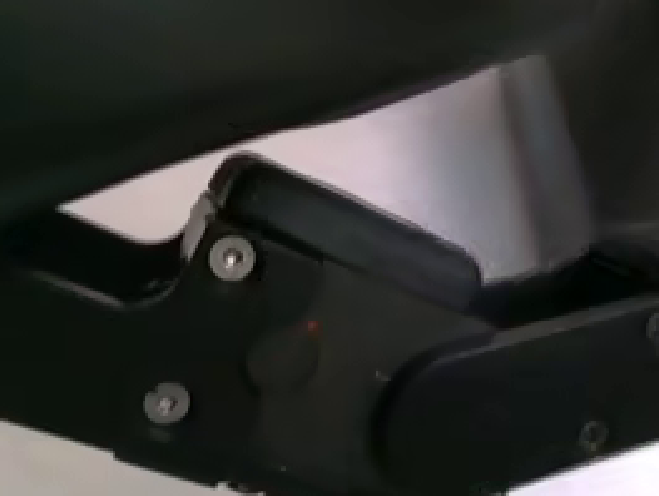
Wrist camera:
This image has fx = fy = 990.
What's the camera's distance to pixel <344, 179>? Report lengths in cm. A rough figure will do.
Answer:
about 23 centimeters
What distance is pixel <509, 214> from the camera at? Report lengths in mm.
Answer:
about 223 millimeters
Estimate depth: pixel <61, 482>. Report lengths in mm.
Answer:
about 187 millimeters
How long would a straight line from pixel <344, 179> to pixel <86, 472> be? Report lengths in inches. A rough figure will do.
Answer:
about 3 inches
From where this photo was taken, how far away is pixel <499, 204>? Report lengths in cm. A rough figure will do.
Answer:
about 22 centimeters
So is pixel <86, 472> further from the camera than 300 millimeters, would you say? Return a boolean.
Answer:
false
